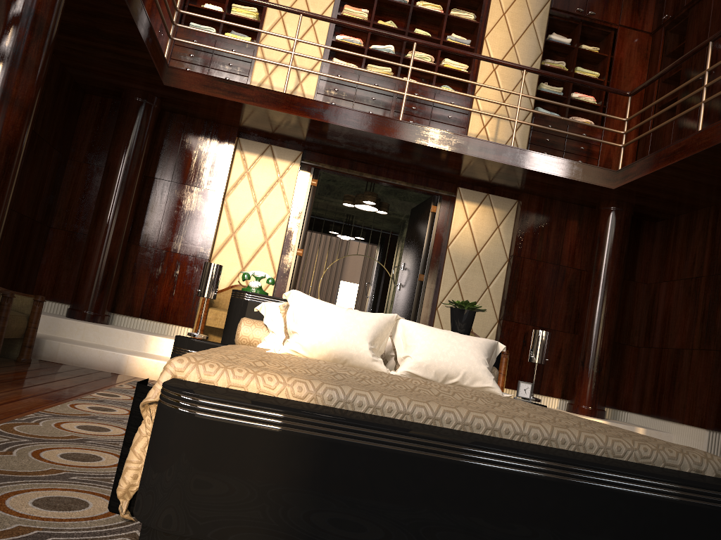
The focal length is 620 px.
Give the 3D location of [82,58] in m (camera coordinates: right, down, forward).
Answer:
(-2.08, -1.59, 4.67)

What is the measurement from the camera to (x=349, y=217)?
7.69 m

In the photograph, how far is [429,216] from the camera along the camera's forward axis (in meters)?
6.02

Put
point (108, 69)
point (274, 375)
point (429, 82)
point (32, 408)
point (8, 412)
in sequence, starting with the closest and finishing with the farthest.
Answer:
point (274, 375) < point (8, 412) < point (32, 408) < point (108, 69) < point (429, 82)

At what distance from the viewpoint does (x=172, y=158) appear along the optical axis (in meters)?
5.49

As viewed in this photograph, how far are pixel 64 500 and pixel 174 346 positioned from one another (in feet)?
5.54

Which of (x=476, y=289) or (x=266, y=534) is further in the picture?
(x=476, y=289)

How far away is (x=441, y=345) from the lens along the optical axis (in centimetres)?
272

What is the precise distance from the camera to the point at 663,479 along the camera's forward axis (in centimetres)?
131

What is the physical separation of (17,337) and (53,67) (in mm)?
2173

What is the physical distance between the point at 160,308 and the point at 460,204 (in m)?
2.87

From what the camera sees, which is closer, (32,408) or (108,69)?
(32,408)

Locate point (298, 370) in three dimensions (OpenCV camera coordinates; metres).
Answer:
(-0.17, 0.27, 1.70)

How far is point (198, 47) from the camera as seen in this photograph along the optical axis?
19.0 feet

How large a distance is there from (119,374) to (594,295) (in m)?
3.95

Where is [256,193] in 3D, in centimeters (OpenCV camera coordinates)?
(-94, -69, 565)

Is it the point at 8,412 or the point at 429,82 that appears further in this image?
the point at 429,82

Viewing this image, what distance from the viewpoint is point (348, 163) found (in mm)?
5925

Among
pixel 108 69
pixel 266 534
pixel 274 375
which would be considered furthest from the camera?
pixel 108 69

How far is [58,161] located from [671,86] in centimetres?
575

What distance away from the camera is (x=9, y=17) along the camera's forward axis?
9.53ft

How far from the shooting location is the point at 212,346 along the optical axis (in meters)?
3.06

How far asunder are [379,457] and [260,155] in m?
4.77
